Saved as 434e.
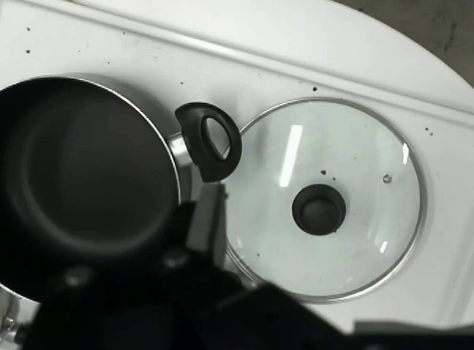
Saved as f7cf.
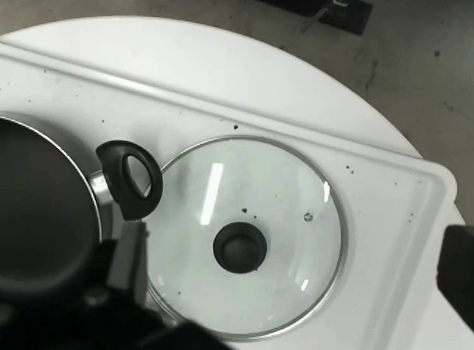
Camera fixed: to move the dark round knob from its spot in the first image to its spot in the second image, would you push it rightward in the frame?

no

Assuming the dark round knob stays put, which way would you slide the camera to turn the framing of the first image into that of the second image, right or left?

right

